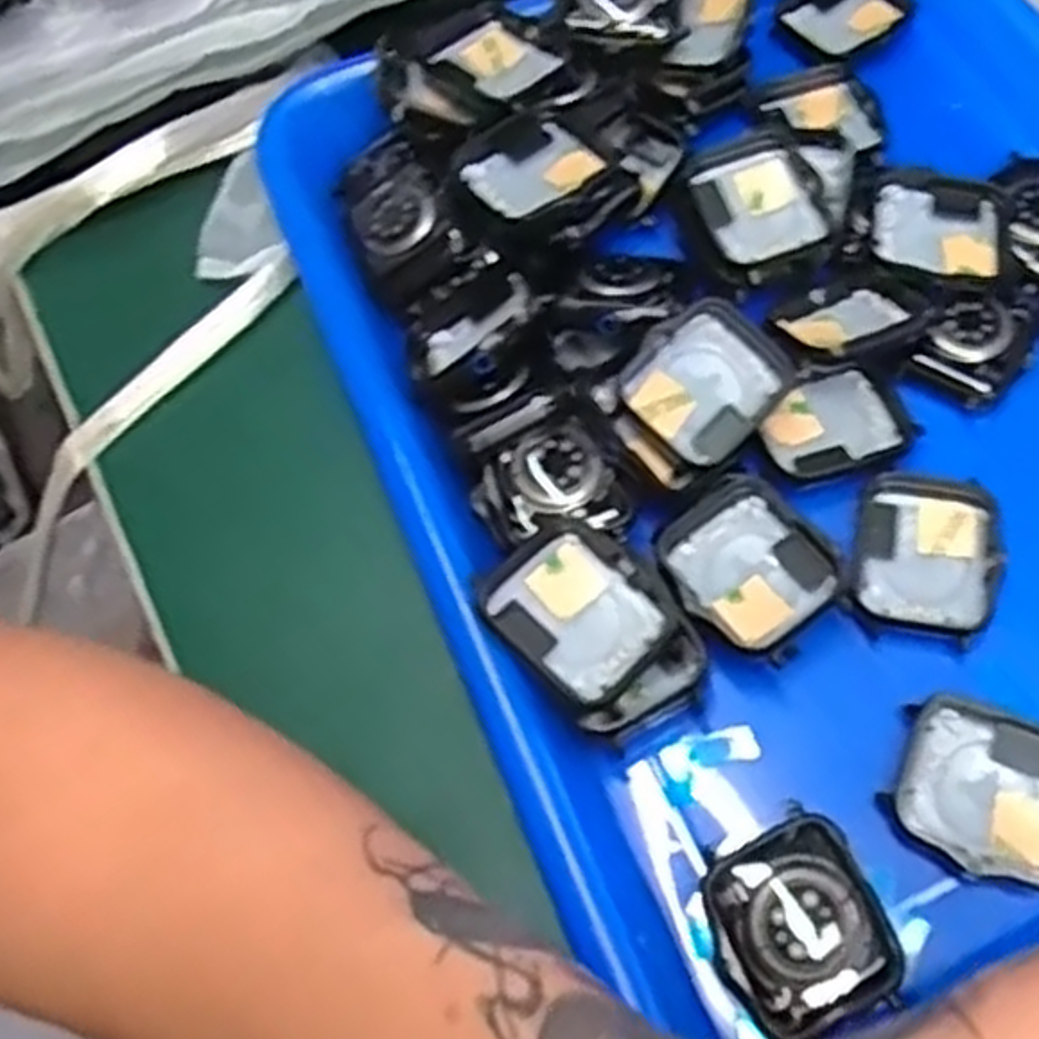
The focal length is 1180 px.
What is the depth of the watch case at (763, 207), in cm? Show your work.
Edges: (727, 142), (783, 279)
Physical size: about 4.5 cm
Size in pixels = sqrt((783 - 727)^2 + (279 - 142)^2) = 148 px
Distance from the camera = focal length * physical size / size in pixels = 1180 * 4.5 / 148 = 35.9 cm
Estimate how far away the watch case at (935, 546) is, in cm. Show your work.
Edges: (924, 476), (924, 632)
Physical size: about 4.2 cm
Size in pixels = 632 - 476 = 156 px
Distance from the camera = focal length * physical size / size in pixels = 1180 * 4.2 / 156 = 31.8 cm
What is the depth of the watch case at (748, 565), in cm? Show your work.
Edges: (694, 504), (803, 627)
Physical size: about 4.3 cm
Size in pixels = sqrt((803 - 694)^2 + (627 - 504)^2) = 164 px
Distance from the camera = focal length * physical size / size in pixels = 1180 * 4.3 / 164 = 30.9 cm
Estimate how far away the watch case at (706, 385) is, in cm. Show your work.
Edges: (756, 326), (653, 439)
Physical size: about 4.2 cm
Size in pixels = sqrt((756 - 653)^2 + (439 - 326)^2) = 153 px
Distance from the camera = focal length * physical size / size in pixels = 1180 * 4.2 / 153 = 32.4 cm
